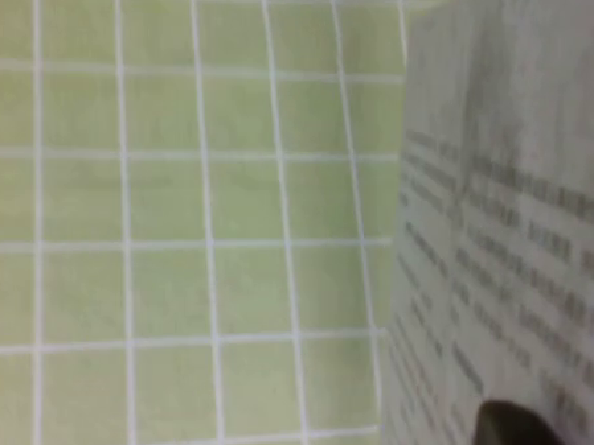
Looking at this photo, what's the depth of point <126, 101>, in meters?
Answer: about 0.391 m
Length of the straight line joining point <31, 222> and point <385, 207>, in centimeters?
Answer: about 17.7 cm
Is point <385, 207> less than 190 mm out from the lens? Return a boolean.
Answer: false
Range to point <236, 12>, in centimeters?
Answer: about 42.2 cm
